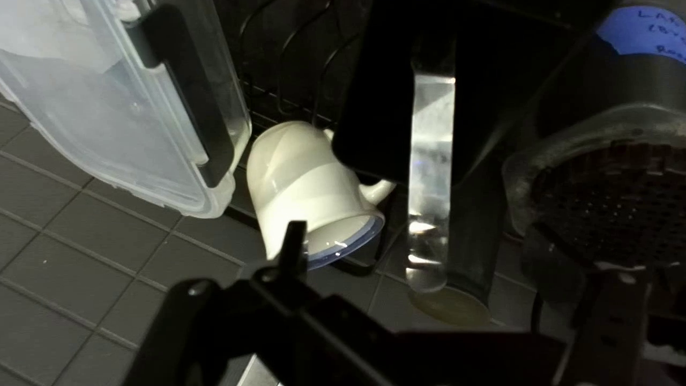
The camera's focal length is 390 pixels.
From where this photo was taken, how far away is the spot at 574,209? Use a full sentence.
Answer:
The depth of the spot at 574,209 is 17.2 centimeters.
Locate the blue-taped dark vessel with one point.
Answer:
632,69
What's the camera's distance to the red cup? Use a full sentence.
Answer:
I can't find the red cup in this picture.
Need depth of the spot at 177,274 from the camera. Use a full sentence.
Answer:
From the viewpoint of this photo, the spot at 177,274 is 34.5 centimeters away.
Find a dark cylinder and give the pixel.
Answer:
471,257
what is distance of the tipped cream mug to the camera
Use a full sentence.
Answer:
Along the camera's viewing axis, the tipped cream mug is 26.6 centimeters out.
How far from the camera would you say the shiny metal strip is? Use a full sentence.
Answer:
From the viewpoint of this photo, the shiny metal strip is 15.4 centimeters away.
